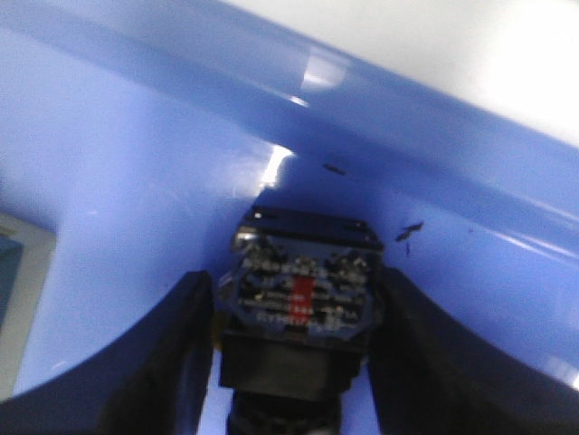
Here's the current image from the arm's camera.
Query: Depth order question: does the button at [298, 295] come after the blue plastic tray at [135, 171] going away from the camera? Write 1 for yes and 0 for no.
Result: 0
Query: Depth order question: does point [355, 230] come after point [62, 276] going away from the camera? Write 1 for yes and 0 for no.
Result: 0
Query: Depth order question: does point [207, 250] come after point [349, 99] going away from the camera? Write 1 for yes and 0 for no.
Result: 1
